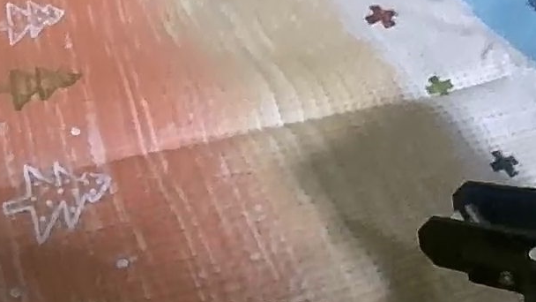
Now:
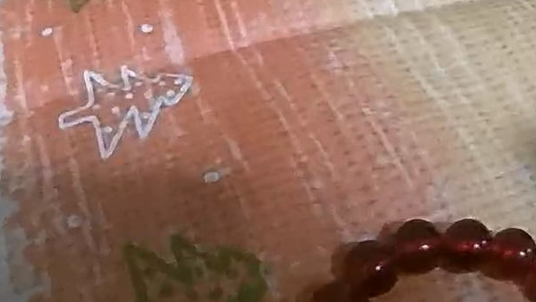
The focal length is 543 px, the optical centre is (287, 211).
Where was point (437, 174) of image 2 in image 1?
[299, 267]
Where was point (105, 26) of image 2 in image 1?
[41, 125]
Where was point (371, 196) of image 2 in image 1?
[244, 284]
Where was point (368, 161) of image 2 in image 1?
[244, 256]
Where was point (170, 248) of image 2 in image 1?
out of view
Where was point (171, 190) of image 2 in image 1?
[90, 272]
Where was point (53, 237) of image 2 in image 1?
out of view
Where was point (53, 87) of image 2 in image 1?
out of view
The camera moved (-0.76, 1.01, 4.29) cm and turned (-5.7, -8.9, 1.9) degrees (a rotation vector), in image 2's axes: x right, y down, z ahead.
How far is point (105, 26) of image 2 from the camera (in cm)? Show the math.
In image 1: (41, 125)
Lens distortion: too large to triangulate
Depth by eye: about 17.9 cm
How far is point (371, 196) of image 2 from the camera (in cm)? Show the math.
In image 1: (244, 284)
Lens distortion: small
With the camera's turn undone = (244, 284) rotated by (5.7, 8.9, -1.9) degrees = (330, 229)
Shift in x = 330 - 371 = -41 px
Pixels from centre = 330 - 287 = 43 px
Depth = (focal length * move right - pixels from centre * move ahead) / shift = (543 * (-0.76) - 43 * 4.29) / (-41) = (-412.68 - 184.47) / (-41) = -597.15 / (-41) = 14.6 cm
